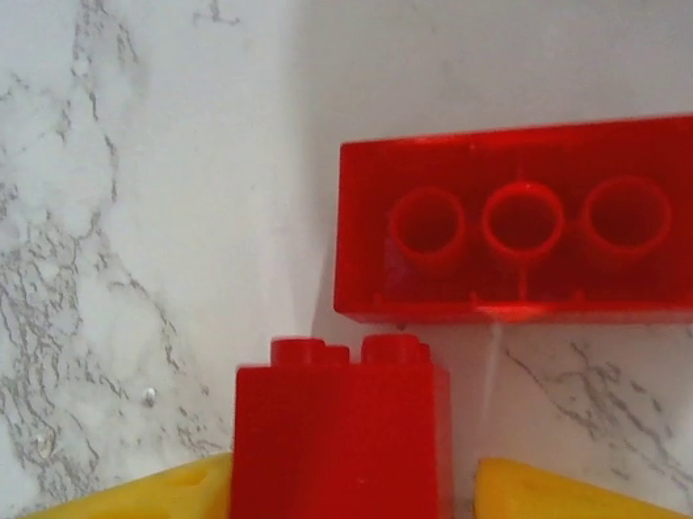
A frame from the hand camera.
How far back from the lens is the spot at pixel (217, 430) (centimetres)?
Roughly 11.4 cm.
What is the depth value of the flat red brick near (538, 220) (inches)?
Roughly 3.4 in.
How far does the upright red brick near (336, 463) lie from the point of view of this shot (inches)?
Roughly 2.9 in.
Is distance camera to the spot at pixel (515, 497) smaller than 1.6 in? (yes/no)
No.
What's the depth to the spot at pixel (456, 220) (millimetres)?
Roughly 90 mm.
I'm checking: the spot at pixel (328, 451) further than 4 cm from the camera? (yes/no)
Yes.
